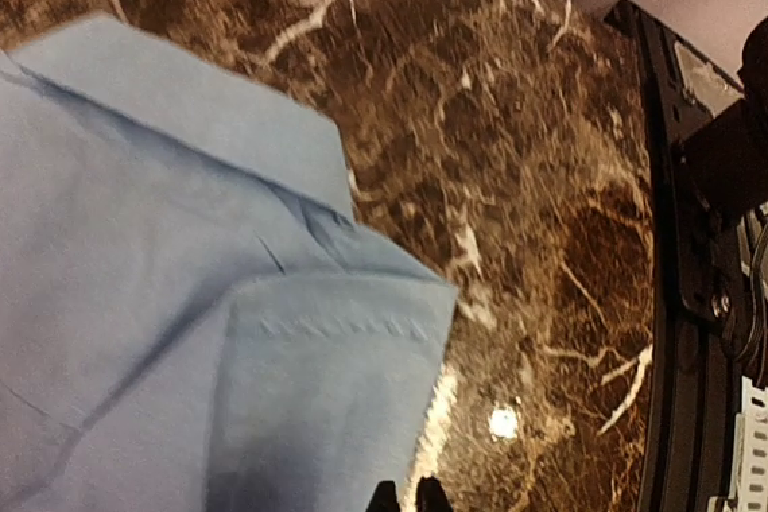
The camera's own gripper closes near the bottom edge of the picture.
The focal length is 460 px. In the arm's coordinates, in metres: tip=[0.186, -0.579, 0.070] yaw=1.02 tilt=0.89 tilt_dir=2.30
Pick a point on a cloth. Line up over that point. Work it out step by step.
Cloth: pixel (210, 355)
Where the gripper would land: (353, 481)
Offset right in the picture: about -0.048 m
Offset up in the picture: about 0.035 m
Picture right, in the arm's axes = (cos(yaw), sin(yaw)) = (cos(1.02), sin(1.02)) = (0.523, 0.852)
Picture up, in the arm's axes = (-sin(yaw), cos(yaw)) = (-0.852, 0.523)
Move = offset right * picture right + offset up * picture up = -0.048 * (0.523, 0.852) + 0.035 * (-0.852, 0.523) = (-0.055, -0.023) m
Goal = tip + move = (0.186, -0.579) + (-0.055, -0.023) = (0.131, -0.602) m
Length of the move = sqrt((-0.055)^2 + (-0.023)^2) = 0.060 m
Lined up before the move (within 0.02 m)? 0.060 >= 0.02, so no
